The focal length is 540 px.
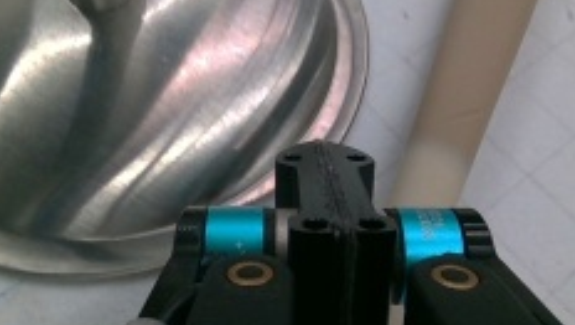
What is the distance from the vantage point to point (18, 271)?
0.125 meters

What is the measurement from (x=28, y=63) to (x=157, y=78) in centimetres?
3.5

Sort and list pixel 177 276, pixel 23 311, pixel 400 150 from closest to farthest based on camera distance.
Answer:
pixel 177 276, pixel 23 311, pixel 400 150

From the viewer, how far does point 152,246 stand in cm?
12.6

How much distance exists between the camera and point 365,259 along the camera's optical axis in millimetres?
74

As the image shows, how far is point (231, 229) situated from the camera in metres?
0.082

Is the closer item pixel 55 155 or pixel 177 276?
pixel 177 276

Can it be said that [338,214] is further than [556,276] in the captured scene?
No

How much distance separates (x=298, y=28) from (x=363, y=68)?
0.022 meters

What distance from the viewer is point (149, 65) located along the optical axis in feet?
0.472

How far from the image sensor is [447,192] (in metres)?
0.124

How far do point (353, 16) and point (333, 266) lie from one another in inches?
4.29

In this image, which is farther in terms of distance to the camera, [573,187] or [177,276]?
[573,187]

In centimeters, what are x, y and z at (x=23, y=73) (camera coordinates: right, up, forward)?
(-7.0, 2.4, 14.0)

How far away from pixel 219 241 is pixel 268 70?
79 millimetres

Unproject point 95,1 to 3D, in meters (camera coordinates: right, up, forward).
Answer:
(-0.051, 0.043, 0.141)

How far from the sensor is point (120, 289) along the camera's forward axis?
0.125 metres

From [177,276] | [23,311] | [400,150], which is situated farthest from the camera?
[400,150]

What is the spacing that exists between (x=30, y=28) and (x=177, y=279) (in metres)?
0.104

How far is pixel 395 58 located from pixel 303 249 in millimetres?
100

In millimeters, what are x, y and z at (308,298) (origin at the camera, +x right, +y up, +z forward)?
(3, -19, 76)

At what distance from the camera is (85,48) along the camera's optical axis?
0.143 meters

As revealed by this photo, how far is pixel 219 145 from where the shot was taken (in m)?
0.138
